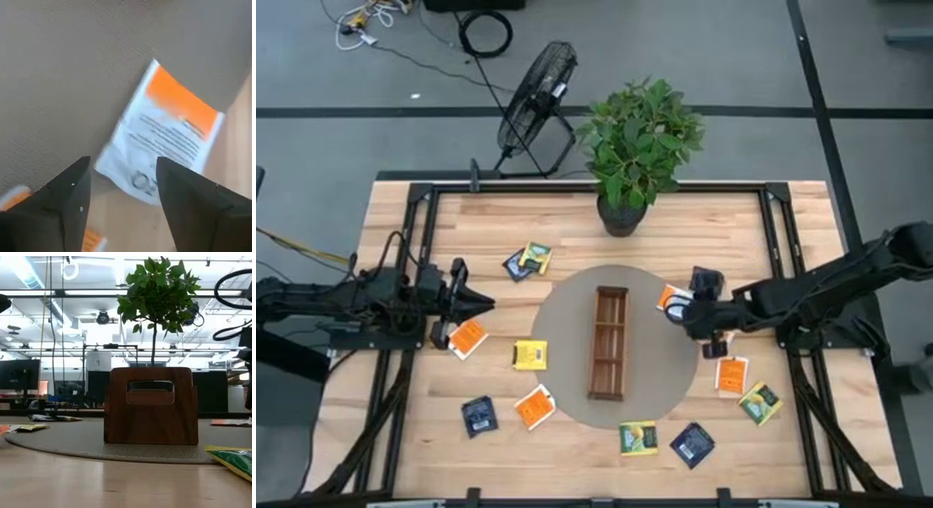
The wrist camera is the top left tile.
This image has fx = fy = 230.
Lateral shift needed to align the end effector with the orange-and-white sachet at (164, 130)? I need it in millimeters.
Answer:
right: 27mm
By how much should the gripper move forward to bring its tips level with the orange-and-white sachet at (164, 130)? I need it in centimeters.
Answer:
4.0cm
